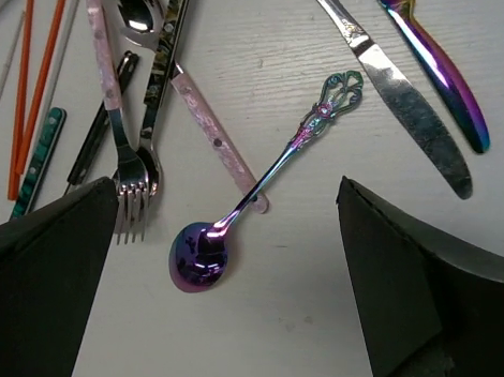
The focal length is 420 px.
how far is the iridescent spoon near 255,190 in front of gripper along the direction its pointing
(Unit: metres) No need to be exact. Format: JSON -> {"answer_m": 0.08}
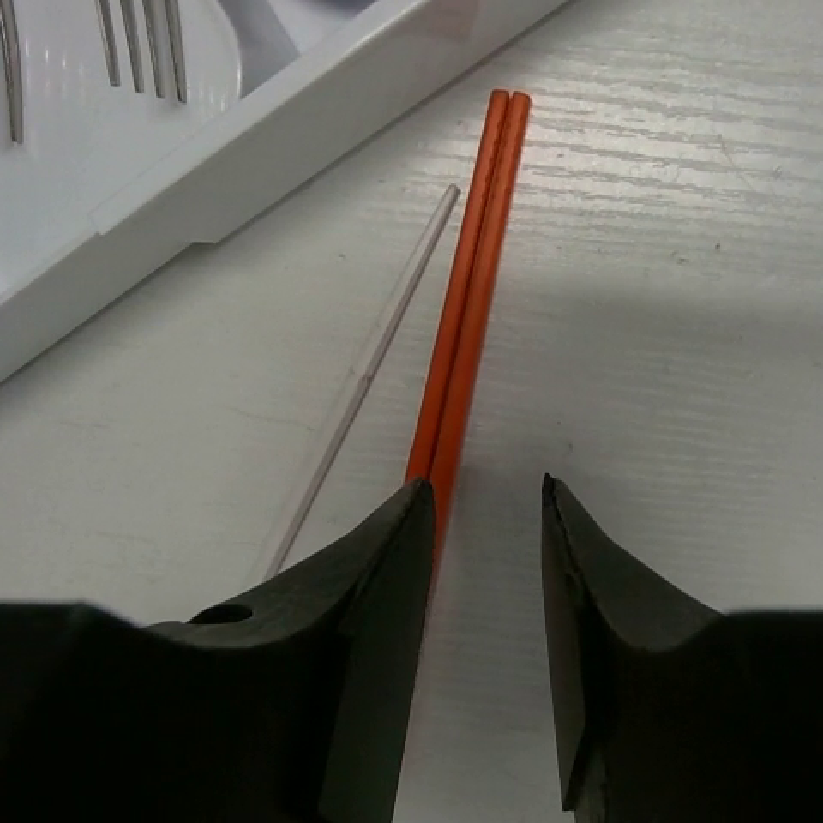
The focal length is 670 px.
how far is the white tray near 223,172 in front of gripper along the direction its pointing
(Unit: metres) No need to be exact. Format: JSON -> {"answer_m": 0.04}
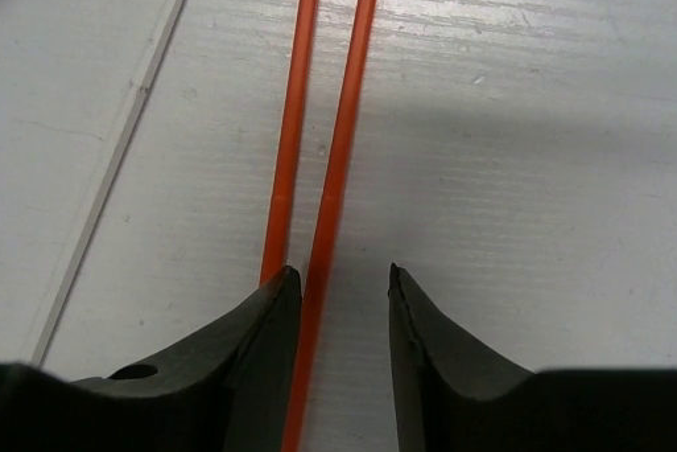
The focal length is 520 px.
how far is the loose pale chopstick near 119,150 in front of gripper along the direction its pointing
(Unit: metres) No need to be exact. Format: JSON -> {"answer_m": 0.03}
